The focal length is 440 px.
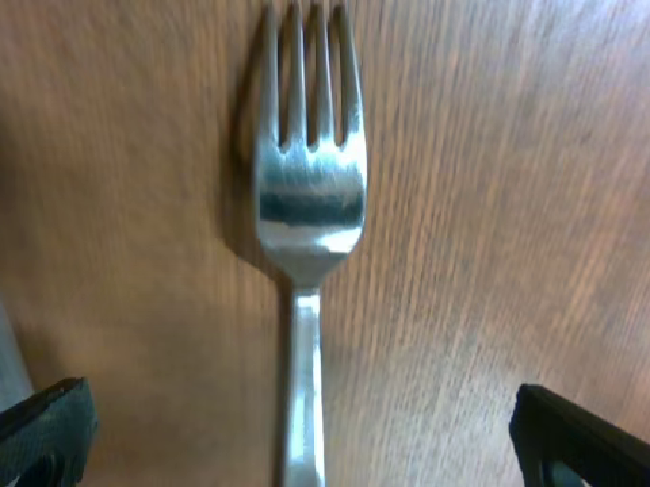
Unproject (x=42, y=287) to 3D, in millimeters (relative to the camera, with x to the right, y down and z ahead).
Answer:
(-82, 13, 122)

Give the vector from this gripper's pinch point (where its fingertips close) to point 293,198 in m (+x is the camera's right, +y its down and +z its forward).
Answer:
(-0.002, -0.046, 0.016)

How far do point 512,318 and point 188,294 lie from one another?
0.105 metres

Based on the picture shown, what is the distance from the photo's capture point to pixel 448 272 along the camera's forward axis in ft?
0.453

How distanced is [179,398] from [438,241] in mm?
99

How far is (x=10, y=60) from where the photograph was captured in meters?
0.097

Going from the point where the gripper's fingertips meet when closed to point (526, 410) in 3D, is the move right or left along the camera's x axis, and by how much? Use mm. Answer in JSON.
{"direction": "right", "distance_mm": 47}

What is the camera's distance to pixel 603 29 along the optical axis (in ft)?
0.372

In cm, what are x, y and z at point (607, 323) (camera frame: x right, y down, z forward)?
(9.7, 2.8, 15.6)

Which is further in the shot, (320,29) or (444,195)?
(444,195)

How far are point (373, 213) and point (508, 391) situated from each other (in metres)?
0.091

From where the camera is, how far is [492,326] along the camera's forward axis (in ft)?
0.491

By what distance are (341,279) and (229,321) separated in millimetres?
37

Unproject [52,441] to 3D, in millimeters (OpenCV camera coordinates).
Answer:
(-50, 36, 77)

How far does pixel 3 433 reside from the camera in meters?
0.066

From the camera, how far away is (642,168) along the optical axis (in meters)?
0.132

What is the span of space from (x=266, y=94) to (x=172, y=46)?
0.024 metres

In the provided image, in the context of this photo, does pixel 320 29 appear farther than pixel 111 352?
No

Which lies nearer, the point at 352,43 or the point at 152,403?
the point at 352,43

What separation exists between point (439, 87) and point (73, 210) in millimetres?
101

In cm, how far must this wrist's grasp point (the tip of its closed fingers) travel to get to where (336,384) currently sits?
6.0

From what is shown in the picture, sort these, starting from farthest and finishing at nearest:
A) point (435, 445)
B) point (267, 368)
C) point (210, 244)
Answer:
point (435, 445) → point (267, 368) → point (210, 244)

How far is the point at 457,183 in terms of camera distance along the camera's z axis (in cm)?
12.6

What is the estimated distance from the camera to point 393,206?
126 millimetres

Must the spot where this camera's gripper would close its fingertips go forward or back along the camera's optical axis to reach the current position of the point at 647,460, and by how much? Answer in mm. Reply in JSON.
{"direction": "back", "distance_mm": 31}

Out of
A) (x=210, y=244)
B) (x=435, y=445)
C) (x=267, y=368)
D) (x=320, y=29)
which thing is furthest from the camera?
(x=435, y=445)

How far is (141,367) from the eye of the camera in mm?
138
